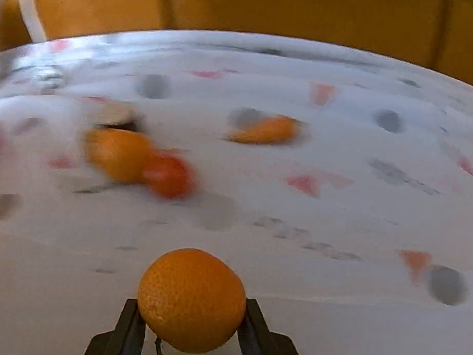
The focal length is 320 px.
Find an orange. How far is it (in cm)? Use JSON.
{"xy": [190, 296], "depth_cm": 10.3}
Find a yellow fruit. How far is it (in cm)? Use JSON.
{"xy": [121, 152], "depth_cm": 19.7}
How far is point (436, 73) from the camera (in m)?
0.305
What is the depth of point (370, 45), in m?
0.330
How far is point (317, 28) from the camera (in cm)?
33.9
